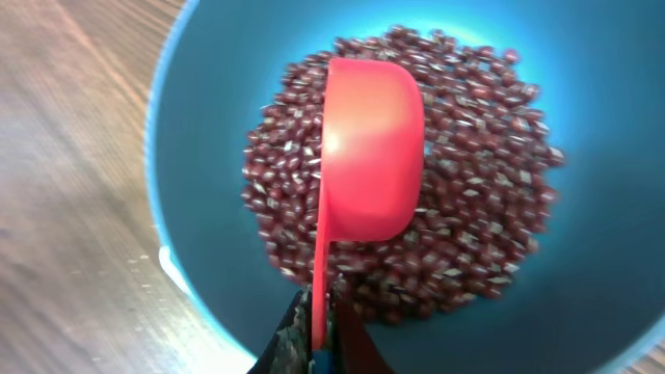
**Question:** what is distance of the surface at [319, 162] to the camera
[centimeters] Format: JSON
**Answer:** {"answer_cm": 15}

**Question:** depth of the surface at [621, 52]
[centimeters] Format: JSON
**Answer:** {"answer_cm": 11}

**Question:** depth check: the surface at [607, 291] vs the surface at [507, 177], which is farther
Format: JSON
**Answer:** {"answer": "surface at [507, 177]"}

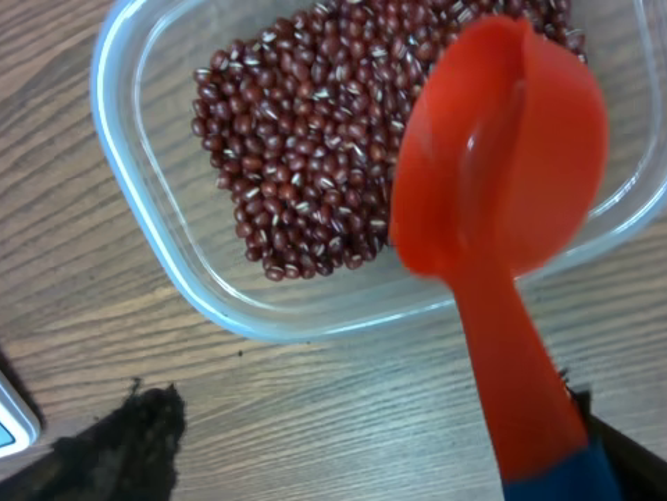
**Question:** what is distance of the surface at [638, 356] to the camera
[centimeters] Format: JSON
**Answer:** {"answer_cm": 20}

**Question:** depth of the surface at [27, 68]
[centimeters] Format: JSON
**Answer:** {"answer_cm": 22}

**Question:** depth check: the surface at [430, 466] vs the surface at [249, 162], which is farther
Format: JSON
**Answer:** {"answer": "surface at [430, 466]"}

